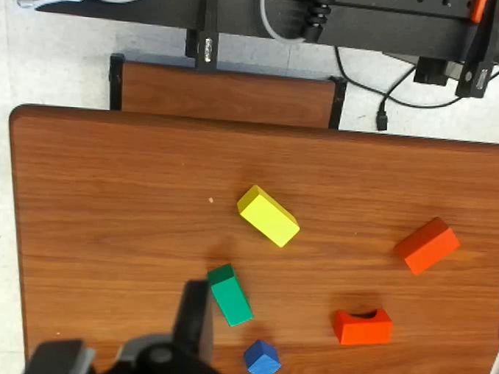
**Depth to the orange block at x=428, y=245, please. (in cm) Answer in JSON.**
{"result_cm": 61.3}

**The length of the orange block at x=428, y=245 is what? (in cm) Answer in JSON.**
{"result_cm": 6.4}

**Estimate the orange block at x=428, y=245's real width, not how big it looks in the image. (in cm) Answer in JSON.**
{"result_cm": 4.5}

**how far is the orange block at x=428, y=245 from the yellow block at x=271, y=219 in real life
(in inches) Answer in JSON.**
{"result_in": 7.4}

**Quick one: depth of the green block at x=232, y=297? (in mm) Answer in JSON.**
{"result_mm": 568}

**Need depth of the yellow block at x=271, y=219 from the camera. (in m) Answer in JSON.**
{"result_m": 0.560}

